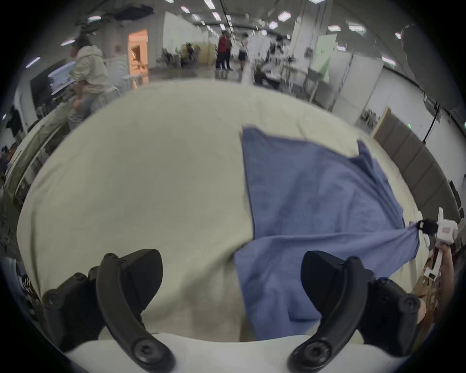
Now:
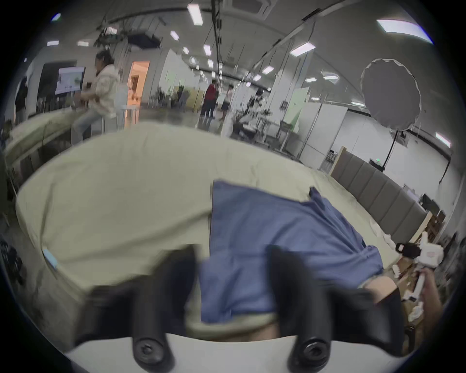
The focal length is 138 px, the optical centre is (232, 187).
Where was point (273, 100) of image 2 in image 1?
[296, 47]
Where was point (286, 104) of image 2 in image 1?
[311, 51]
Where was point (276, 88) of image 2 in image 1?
[297, 35]
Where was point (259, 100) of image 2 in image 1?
[280, 47]
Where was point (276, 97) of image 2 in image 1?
[298, 44]
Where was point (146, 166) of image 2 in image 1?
[139, 143]
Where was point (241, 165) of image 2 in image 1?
[283, 120]
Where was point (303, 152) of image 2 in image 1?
[335, 104]
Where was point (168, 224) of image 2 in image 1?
[180, 272]
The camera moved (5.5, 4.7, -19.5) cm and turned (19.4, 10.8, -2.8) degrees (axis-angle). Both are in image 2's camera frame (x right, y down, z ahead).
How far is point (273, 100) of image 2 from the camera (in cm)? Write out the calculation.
Match in image 1: (296, 47)
Lens distortion: too large to triangulate
Depth by eye ≈ 518.0 cm
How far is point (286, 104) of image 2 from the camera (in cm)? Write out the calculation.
Match in image 1: (311, 51)
Lens distortion: too large to triangulate
Depth by eye ≈ 512.0 cm
